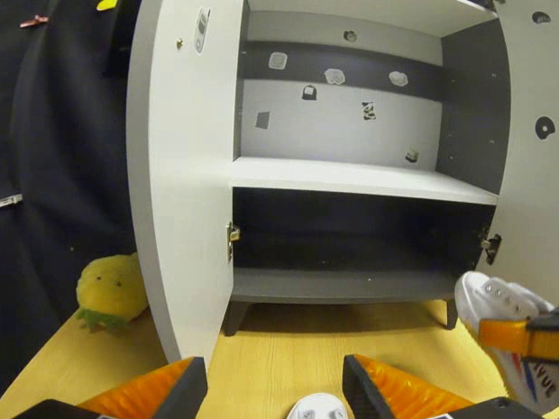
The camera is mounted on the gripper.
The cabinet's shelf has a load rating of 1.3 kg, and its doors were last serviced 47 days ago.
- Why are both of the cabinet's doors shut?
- The cabinet's doors are not shut; they are standing open.
- Depth reading at the spot at pixel (272, 84)? Reply in plain English.
- It's 61.4 cm away.
- How far does the yellow plush toy located at (111, 291) lie from the point of view of this shot? Reply in plain English.
- It's about 44.7 cm away.
- Please determine how far apart the yellow plush toy located at (111, 291) and the spot at pixel (272, 84) are. Reply in plain English.
- Approximately 60.4 cm.
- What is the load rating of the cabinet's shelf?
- 1.3 kg
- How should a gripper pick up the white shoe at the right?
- It should grasp the shoe gently but securely by an edge of its opening, so that the shoe is neither crushed nor dropped.
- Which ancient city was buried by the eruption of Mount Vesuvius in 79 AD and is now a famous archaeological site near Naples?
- The ancient city was Pompeii.
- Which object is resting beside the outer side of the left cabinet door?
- The yellow plush toy
- Between the spot at pixel (427, 185) and the spot at pixel (55, 267), which is nearer the lens? Reply in plain English.
- I'd say the spot at pixel (427, 185).
